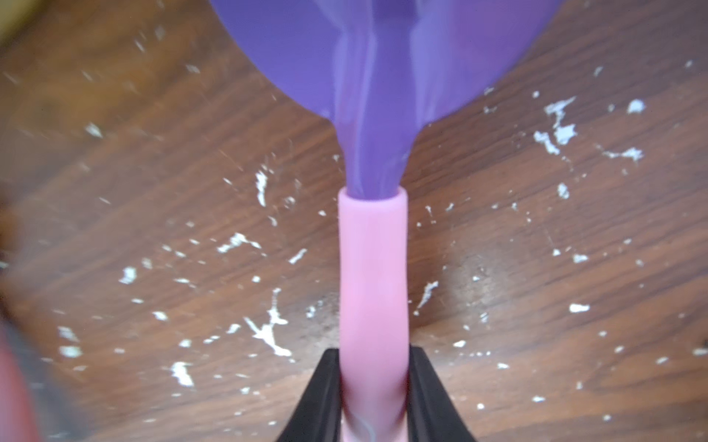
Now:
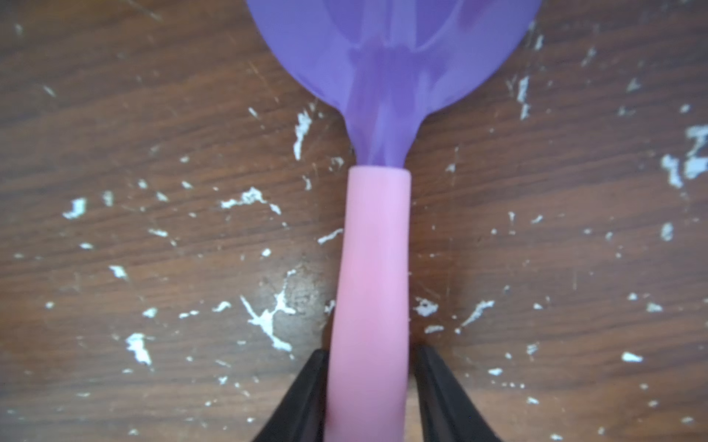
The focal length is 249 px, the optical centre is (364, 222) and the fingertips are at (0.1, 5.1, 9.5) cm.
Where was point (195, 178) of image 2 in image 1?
[199, 235]
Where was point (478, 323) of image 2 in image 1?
[431, 303]
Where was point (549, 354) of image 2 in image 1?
[502, 319]
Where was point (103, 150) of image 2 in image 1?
[139, 231]
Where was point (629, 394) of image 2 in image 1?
[592, 344]
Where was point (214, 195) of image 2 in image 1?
[213, 244]
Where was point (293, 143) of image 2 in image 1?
[257, 195]
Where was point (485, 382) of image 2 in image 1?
[454, 355]
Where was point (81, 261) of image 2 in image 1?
[135, 313]
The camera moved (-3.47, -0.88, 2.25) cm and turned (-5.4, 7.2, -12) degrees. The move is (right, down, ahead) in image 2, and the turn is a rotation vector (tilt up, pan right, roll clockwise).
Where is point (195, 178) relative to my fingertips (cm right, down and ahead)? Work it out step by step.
Match in image 1: (199, 235)
Lens distortion: small
With the camera's turn undone = (199, 235) rotated by (5.4, -7.2, 12) degrees = (152, 170)
Disparity in x = 152 - 195 = -43 px
Pixels from centre = 152 - 364 = -212 px
Depth = (focal length × move right - pixels from centre × move ahead) / disparity = (249 × (-3.47) - (-212) × 2.25) / (-43) = (-864.03 - (-477)) / (-43) = -387.03 / (-43) = 9.0 cm
Right of the camera = (x - centre x) × depth / focal length = (195 - 364) × 9.0 / 249 = -6.1 cm
Down from the camera = (y - centre y) × depth / focal length = (178 - 222) × 9.0 / 249 = -1.6 cm
From the fingertips = (right, down, depth) - fingertips = (-6.1, -1.6, 9.0) - (0.1, 5.1, 9.5) = (-6.2, -6.7, -0.5) cm
Between the fingers? no
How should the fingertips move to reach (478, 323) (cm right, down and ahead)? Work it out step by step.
Match in image 1: (431, 303)
Lens distortion: small
With the camera's turn undone = (431, 303) rotated by (5.4, -7.2, 12) degrees = (382, 285)
Disparity in x = 382 - 478 = -96 px
Pixels from centre = 382 - 364 = 18 px
Depth = (focal length × move right - pixels from centre × move ahead) / disparity = (249 × (-3.47) - 18 × 2.25) / (-96) = (-864.03 - 40.5) / (-96) = -904.53 / (-96) = 9.4 cm
Right of the camera ≈ 4.3 cm
Down from the camera ≈ 3.6 cm
From the fingertips = (right, down, depth) - fingertips = (4.3, 3.6, 9.4) - (0.1, 5.1, 9.5) = (4.2, -1.5, -0.1) cm
Between the fingers? maybe
